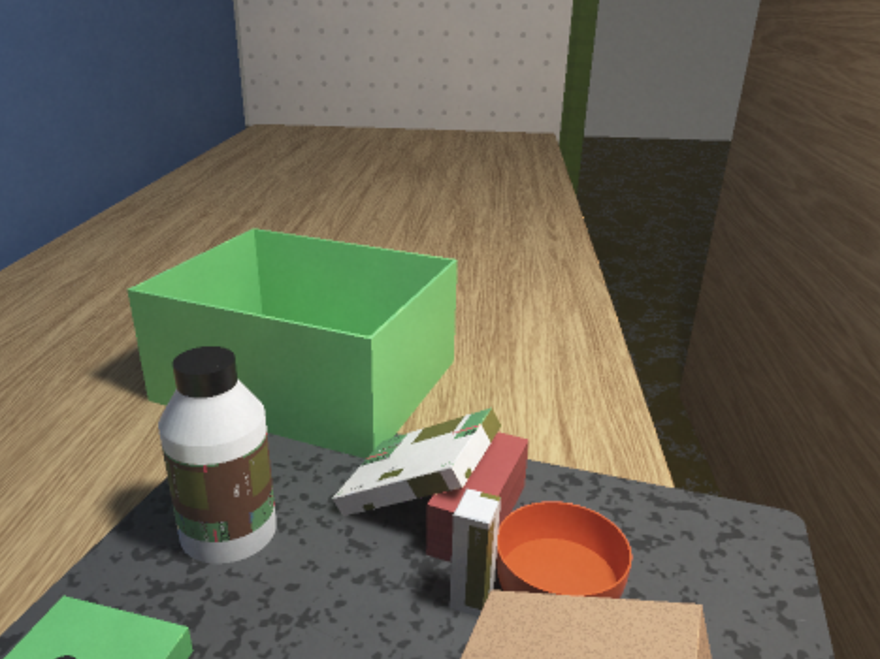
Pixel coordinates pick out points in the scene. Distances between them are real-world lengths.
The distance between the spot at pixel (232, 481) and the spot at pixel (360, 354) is 11.1 cm.
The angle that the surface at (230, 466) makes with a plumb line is 0 deg.
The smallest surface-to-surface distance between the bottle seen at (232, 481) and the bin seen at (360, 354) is 6.5 cm.
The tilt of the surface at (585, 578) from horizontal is 0 deg.
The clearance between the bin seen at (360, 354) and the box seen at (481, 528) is 11.6 cm.
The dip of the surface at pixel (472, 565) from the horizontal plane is 90 deg.
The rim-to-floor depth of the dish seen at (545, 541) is 2.3 cm.
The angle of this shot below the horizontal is 26 deg.
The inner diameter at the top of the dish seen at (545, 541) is 6.5 cm.
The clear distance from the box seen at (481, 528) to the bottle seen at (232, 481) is 10.8 cm.
